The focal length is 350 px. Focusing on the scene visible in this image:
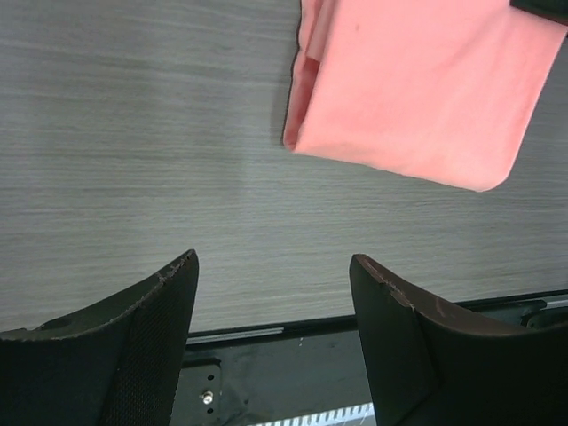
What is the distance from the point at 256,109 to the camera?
0.934ft

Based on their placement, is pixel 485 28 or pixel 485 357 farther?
pixel 485 28

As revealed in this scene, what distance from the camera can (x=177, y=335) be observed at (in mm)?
116

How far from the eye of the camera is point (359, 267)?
131mm

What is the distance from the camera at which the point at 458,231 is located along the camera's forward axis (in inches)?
15.30

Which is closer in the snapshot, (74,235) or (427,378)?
(427,378)

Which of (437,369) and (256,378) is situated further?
(256,378)

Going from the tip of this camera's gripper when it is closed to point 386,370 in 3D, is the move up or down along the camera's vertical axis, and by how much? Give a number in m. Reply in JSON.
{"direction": "down", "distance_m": 0.027}

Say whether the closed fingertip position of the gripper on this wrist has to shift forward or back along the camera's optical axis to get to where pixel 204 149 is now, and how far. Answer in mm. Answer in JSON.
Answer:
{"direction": "forward", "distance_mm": 131}

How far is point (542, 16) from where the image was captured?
12.03 inches

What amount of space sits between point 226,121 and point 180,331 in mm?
197

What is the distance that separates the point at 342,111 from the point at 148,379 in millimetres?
236

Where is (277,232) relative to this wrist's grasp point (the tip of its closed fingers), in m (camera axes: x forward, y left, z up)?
(0.172, 0.004, 0.002)

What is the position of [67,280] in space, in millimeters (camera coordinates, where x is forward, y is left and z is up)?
(275, 173, -53)

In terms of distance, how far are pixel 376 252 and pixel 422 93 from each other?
15.9 cm

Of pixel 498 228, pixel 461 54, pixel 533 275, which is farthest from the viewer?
pixel 533 275

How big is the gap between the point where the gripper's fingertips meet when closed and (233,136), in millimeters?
163

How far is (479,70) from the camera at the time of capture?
11.96 inches

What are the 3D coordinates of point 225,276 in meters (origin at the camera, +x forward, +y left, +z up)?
(0.317, 0.054, -0.056)

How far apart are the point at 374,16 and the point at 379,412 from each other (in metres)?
0.265

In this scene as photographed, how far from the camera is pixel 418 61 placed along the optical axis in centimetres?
28.2

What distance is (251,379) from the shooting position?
357 mm

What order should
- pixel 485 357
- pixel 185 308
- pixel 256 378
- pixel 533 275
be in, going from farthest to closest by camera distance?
pixel 533 275 > pixel 256 378 > pixel 185 308 > pixel 485 357

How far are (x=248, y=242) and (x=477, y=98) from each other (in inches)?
9.60

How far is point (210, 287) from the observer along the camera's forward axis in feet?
1.036

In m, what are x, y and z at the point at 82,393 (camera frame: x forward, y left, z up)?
(0.061, 0.036, -0.032)

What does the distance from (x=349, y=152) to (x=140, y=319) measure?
0.785ft
